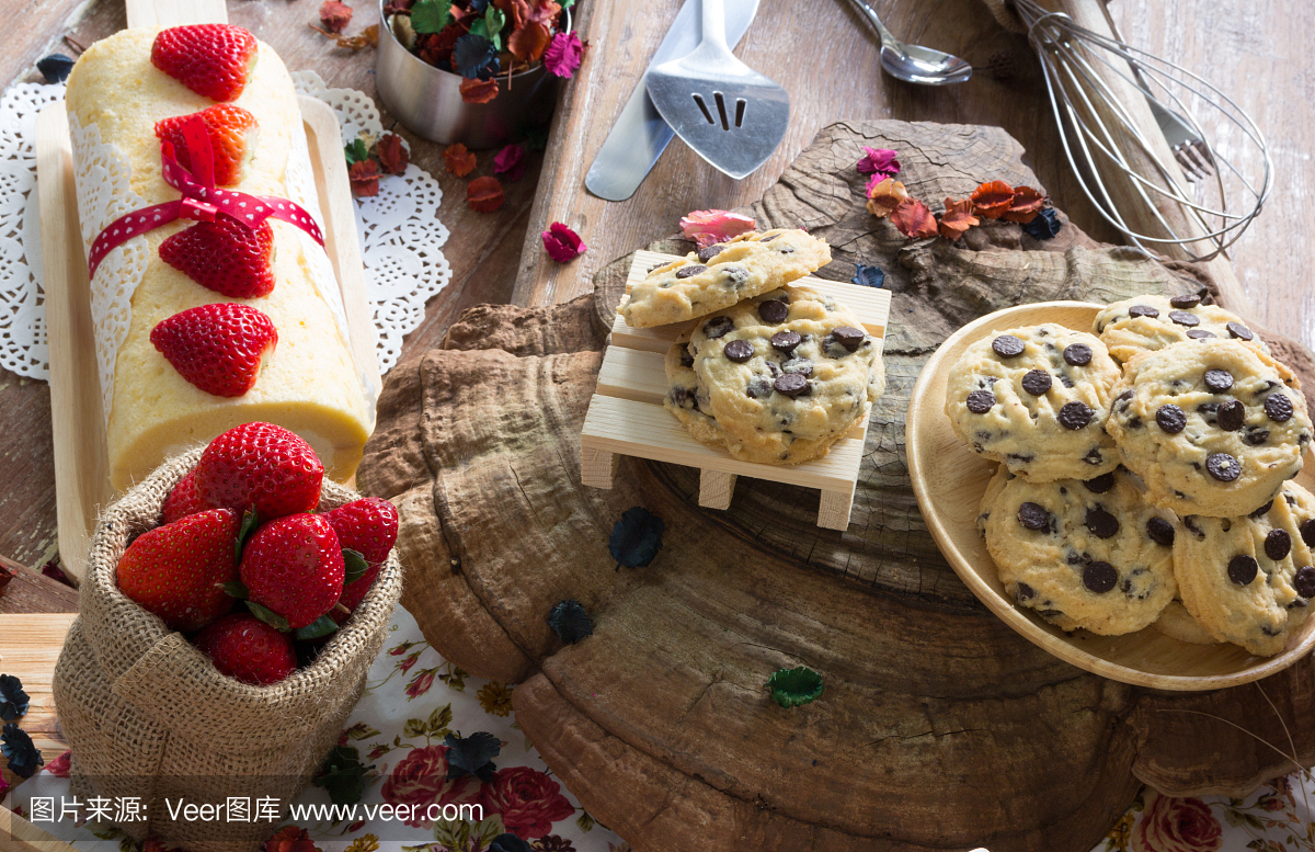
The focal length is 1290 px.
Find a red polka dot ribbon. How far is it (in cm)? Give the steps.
Position in the image: (197, 200)
Opposite edges: (92, 242), (300, 205)
Apparent size = √((300 − 92)² + (242 − 205)²) = 211 px
Physical size ≈ 8.2 cm
Distance from the camera = focal length × physical size ÷ apparent size = 1290 × 8.2 ÷ 211 = 50.1 cm
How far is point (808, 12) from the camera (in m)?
0.655
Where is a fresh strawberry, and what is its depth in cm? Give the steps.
Position in the image: (261, 470)
Opposite edges: (196, 464), (322, 479)
Apparent size = √((322 − 196)² + (479 − 464)²) = 127 px
Physical size ≈ 3.6 cm
Distance from the camera = focal length × physical size ÷ apparent size = 1290 × 3.6 ÷ 127 = 36.6 cm
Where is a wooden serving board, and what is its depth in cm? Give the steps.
Position in the image: (80, 331)
Opposite edges: (53, 427), (333, 114)
Apparent size = √((333 − 53)² + (427 − 114)²) = 420 px
Physical size ≈ 17.5 cm
Distance from the camera = focal length × physical size ÷ apparent size = 1290 × 17.5 ÷ 420 = 53.8 cm
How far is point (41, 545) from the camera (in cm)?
51.1
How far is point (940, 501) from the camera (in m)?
0.404
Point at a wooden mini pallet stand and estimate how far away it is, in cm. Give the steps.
Position in the image: (670, 441)
Opposite edges: (591, 401), (867, 424)
Apparent size = √((867 − 591)² + (424 − 401)²) = 277 px
Physical size ≈ 8.7 cm
Distance from the camera = focal length × physical size ÷ apparent size = 1290 × 8.7 ÷ 277 = 40.5 cm
